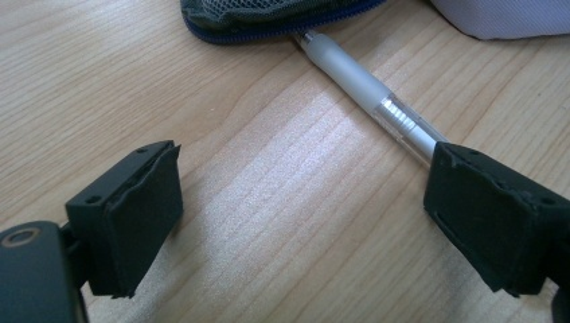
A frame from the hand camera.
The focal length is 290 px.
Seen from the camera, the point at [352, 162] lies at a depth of 10.7 centimetres.
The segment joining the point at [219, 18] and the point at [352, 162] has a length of 7.7 centimetres.
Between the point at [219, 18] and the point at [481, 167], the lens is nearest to the point at [481, 167].
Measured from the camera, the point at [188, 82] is 12.1 centimetres away.
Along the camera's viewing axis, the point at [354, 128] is 11.3 centimetres out.
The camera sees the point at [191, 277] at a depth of 9.1 centimetres.
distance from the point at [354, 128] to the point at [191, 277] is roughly 7.8 centimetres
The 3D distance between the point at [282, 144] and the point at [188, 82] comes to 4.9 centimetres.
